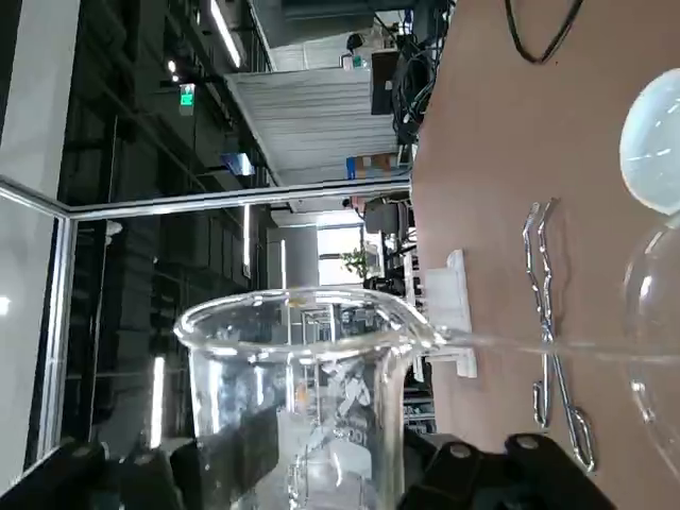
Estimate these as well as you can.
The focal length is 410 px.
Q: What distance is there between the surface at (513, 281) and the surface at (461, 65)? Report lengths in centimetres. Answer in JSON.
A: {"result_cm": 36.2}
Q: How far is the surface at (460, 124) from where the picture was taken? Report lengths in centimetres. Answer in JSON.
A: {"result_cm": 67.0}
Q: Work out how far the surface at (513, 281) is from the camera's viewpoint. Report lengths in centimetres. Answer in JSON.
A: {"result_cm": 48.7}
